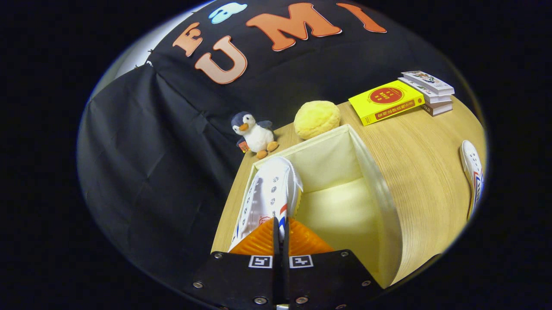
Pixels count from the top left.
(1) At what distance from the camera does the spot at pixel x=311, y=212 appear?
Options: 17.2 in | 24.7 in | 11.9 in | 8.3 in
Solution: 11.9 in
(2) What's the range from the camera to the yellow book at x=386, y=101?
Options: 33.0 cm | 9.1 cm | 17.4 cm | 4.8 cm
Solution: 33.0 cm
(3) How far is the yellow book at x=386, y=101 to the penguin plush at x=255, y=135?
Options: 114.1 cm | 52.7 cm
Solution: 52.7 cm
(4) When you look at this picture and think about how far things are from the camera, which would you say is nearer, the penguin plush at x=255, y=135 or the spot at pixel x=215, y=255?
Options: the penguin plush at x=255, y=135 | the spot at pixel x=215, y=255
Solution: the spot at pixel x=215, y=255
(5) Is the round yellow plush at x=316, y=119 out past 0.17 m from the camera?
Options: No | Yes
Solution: Yes
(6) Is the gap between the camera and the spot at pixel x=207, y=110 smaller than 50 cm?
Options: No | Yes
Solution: No
